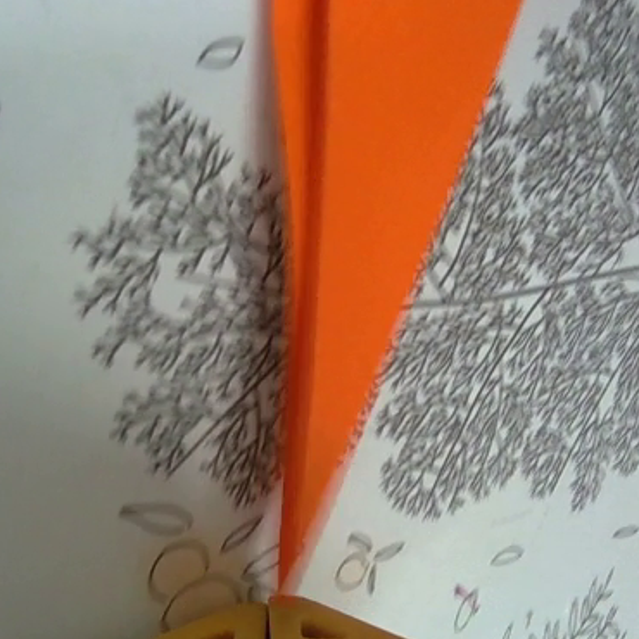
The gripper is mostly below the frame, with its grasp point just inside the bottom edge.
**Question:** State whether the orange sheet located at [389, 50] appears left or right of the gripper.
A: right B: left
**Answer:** A: right

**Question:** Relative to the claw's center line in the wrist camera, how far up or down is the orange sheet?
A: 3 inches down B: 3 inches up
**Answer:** B: 3 inches up

